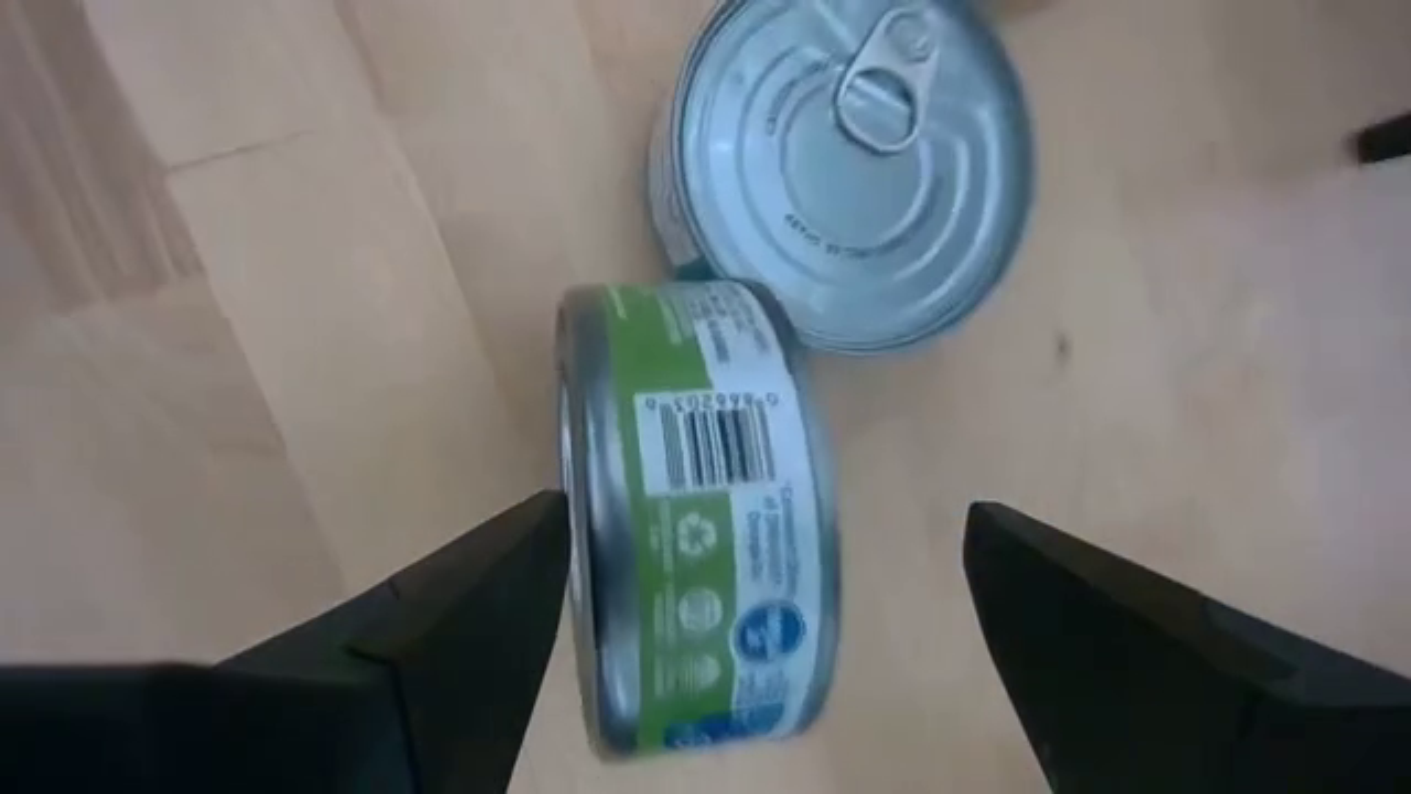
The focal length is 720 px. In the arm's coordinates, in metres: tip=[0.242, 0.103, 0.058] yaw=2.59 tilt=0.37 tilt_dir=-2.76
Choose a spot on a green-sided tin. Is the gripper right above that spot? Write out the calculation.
Green-sided tin: at (697, 484)
Spot straight below the gripper: (778, 524)
Gap right in the picture ≈ -0.015 m
Gap up in the picture ≈ 0.009 m
Picture right, in the arm's axes = (cos(yaw), sin(yaw)) = (cos(2.59), sin(2.59)) = (-0.852, 0.524)
Picture up, in the arm's axes = (-sin(yaw), cos(yaw)) = (-0.524, -0.852)
Move = gap right × picture right + gap up × picture up = -0.015 × (-0.852, 0.524) + 0.009 × (-0.524, -0.852) = (0.008, -0.016) m
Goal = tip + move = (0.242, 0.103) + (0.008, -0.016) = (0.250, 0.087) m
Distance to move = √(0.008² + (-0.016)²) = 0.018 m
Lined up (within 0.02 m)? 0.018 < 0.02, so yes
